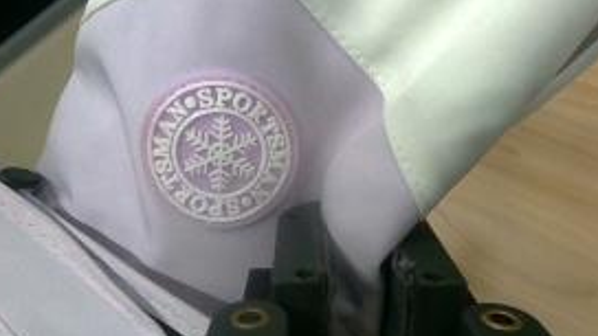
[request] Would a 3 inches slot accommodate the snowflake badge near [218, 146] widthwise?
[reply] yep
